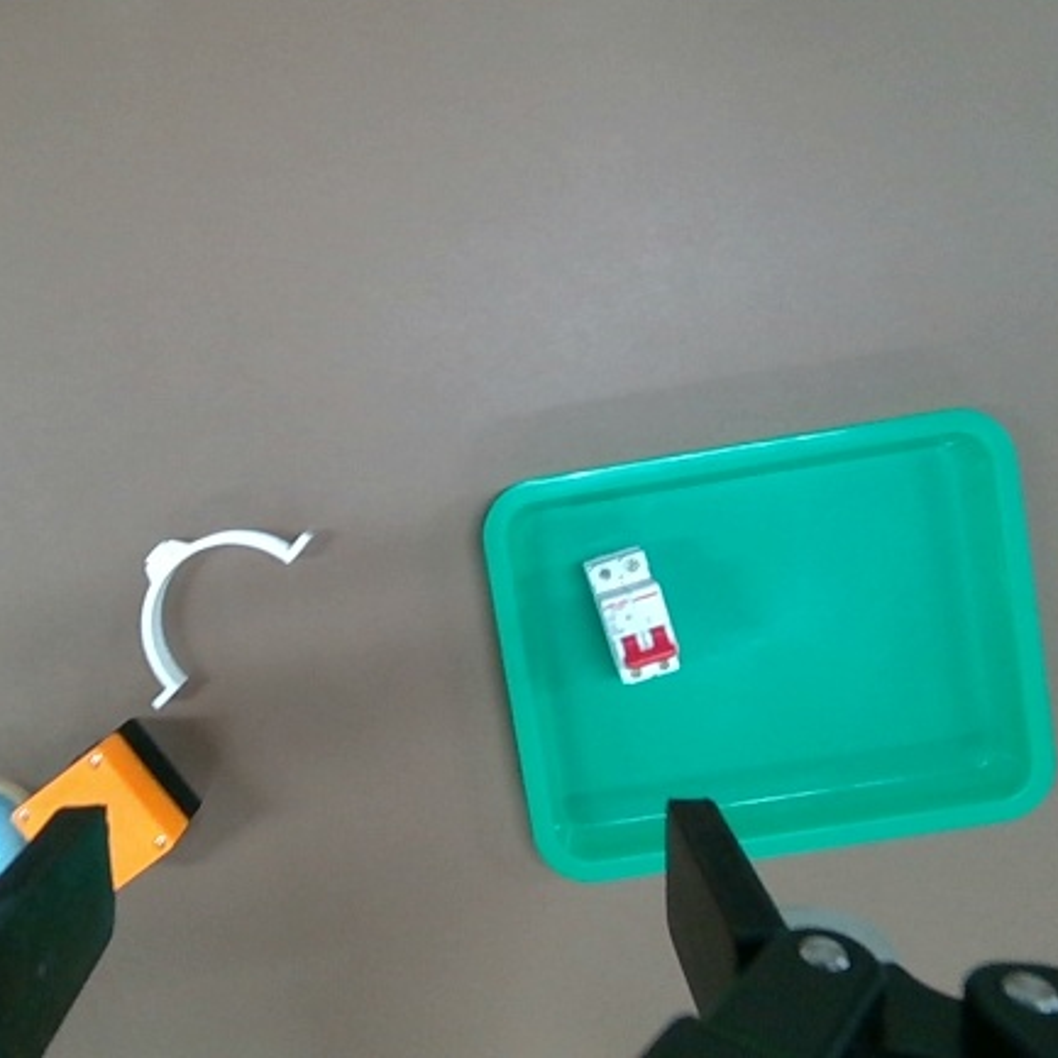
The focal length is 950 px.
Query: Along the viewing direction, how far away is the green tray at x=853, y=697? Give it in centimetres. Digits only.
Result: 61.4
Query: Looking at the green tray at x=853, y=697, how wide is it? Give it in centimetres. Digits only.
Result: 33.0
